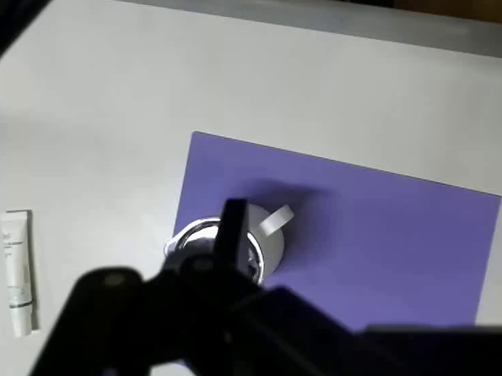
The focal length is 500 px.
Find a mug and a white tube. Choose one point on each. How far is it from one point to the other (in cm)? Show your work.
Mug: pixel (275, 249), depth ≈ 48.0 cm
White tube: pixel (17, 272), depth ≈ 56.7 cm
Difference across the image ≈ 30.0 cm
Depth difference = 56.7 - 48.0 = 8.7 cm
Distance = √(difference across the image² + depth difference²) = √(30.0² + 8.7²) = 31.2 cm
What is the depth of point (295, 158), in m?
0.521
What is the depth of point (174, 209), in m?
0.547
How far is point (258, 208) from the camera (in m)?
0.507
